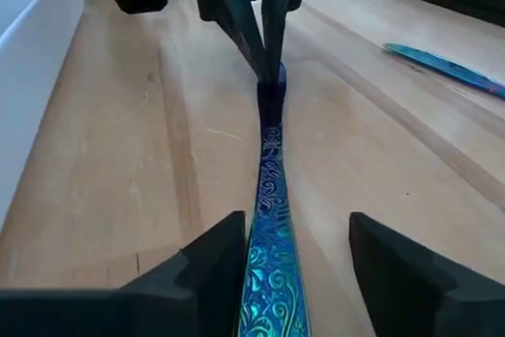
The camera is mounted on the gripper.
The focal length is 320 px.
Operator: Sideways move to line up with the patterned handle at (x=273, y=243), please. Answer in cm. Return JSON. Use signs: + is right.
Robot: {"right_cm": -0.9}
